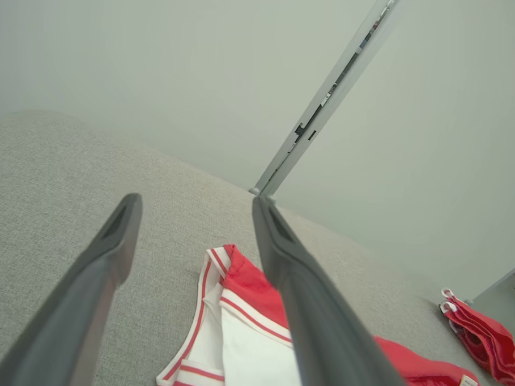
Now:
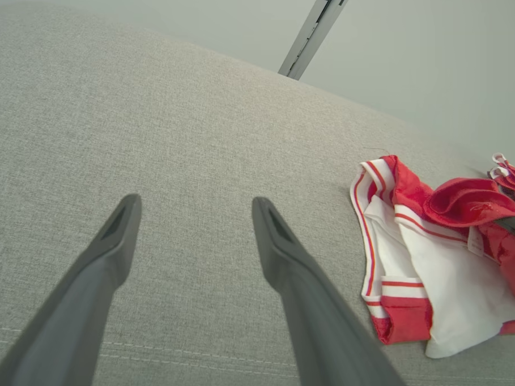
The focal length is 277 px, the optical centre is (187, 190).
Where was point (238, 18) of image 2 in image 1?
[224, 138]
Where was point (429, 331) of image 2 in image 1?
out of view
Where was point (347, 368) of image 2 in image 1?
on the gripper
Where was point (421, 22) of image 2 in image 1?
[376, 159]
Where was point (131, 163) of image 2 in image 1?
hidden
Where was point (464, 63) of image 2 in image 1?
[416, 194]
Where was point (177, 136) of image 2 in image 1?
[157, 258]
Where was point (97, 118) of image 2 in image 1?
[89, 236]
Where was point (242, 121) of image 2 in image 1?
[217, 246]
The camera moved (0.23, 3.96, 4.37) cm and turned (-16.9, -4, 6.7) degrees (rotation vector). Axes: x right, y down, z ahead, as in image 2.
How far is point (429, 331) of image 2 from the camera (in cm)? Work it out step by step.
In image 1: out of view, so can't triangulate
Depth ≈ 22.2 cm
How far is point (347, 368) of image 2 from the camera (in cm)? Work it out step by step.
In image 1: it moves with the camera, so can't triangulate
Depth ≈ 5.3 cm
